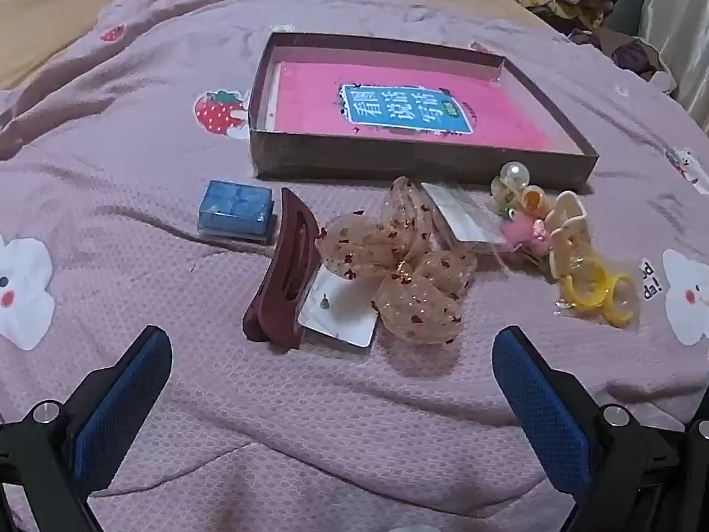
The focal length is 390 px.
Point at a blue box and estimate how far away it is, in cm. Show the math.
Position in the image: (235, 211)
Opposite edges: (200, 205), (272, 216)
Size in the image = √((272 - 200)² + (216 - 205)²) = 73 px
Physical size ≈ 4.5 cm
Depth = focal length × physical size / size in the image = 390 × 4.5 / 73 = 24.0 cm
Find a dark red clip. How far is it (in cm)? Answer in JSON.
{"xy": [271, 317], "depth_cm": 19.2}
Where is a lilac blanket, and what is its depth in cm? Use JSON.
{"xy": [281, 489], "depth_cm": 14.8}
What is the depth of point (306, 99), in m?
0.375
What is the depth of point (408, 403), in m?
0.178
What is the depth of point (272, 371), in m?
0.187
